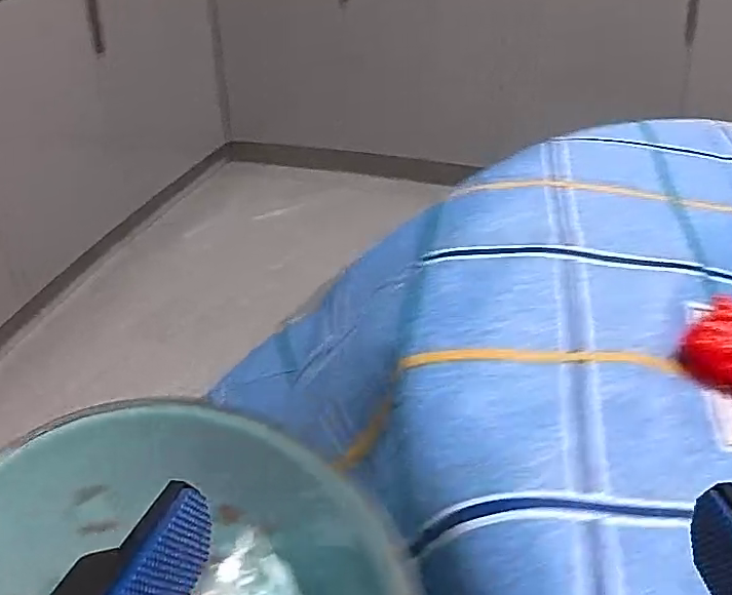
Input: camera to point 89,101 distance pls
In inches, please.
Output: Roughly 50.7 in.
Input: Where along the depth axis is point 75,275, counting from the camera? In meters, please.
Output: I'd estimate 1.391 m.
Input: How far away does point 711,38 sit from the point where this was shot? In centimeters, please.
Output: Point 711,38 sits about 115.1 cm away.
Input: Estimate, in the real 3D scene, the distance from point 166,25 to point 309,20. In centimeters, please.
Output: That's roughly 36.7 cm.
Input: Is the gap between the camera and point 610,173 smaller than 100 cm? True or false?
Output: True.
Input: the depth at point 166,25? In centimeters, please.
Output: I'd estimate 144.8 cm.
